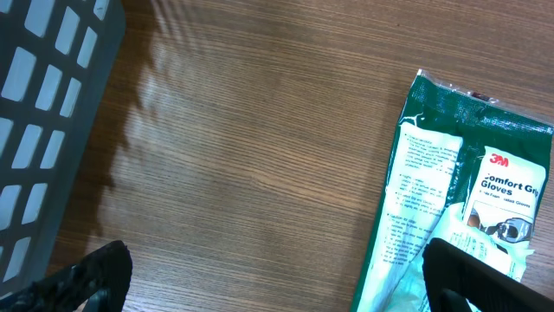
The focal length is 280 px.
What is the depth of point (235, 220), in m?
0.24
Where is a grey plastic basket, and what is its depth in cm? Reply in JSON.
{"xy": [61, 34], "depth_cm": 16.5}
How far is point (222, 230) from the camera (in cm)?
23.6
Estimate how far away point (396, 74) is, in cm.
25.0
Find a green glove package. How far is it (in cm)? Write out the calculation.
Pixel: (470, 161)
Endpoints: (383, 189), (533, 227)
Apparent size = √((533 - 383)² + (227 - 189)²) = 155 px
Actual size ≈ 12.8 cm
Depth = focal length × actual size / apparent size = 280 × 12.8 / 155 = 23.1 cm
